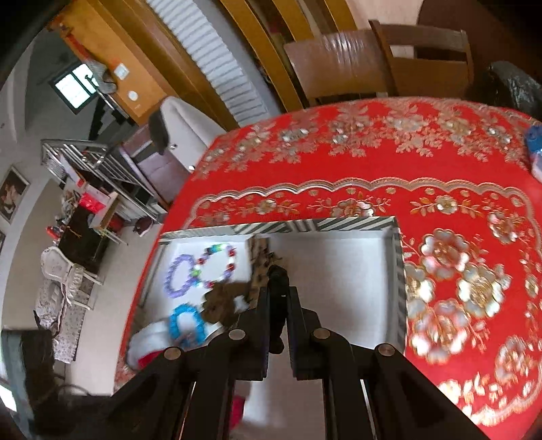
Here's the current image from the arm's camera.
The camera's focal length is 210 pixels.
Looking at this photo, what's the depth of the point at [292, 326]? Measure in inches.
around 3.5 inches
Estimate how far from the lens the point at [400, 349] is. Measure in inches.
around 4.5 inches
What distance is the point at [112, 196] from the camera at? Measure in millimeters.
around 1898 millimeters
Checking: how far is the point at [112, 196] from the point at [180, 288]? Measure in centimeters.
around 246.5 centimeters
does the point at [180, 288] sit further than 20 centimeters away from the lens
yep
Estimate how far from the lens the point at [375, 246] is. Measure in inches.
around 7.6 inches
